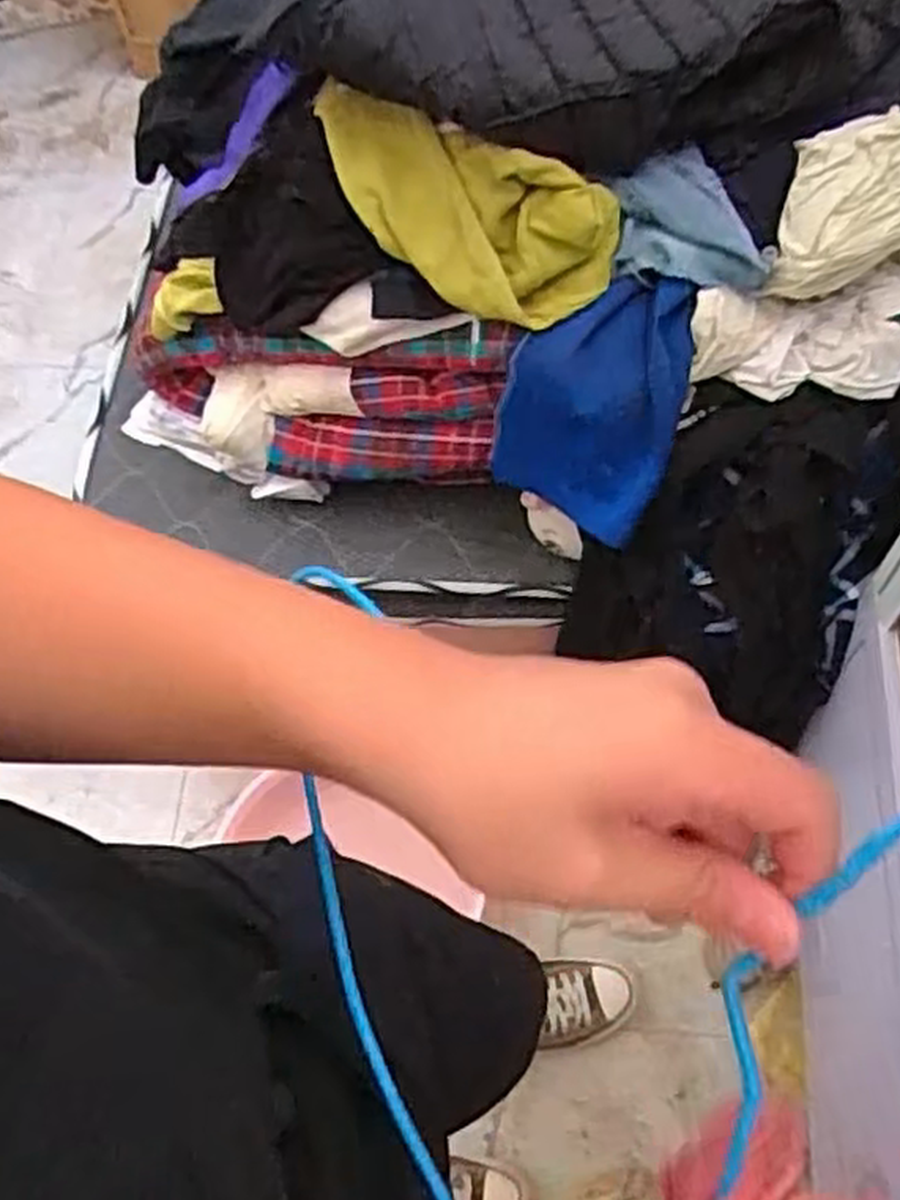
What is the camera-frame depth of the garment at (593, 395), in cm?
102.1
